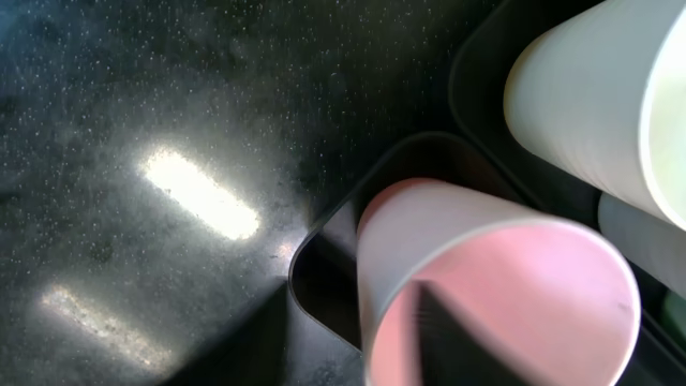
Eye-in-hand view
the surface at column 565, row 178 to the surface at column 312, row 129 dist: 0.132 m
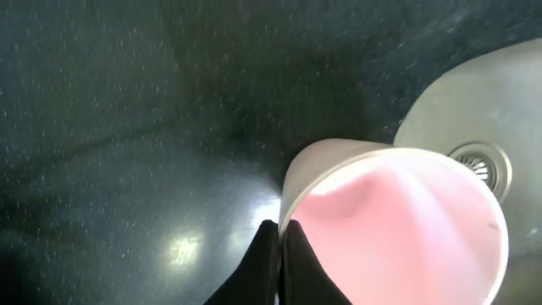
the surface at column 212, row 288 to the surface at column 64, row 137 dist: 0.137 m
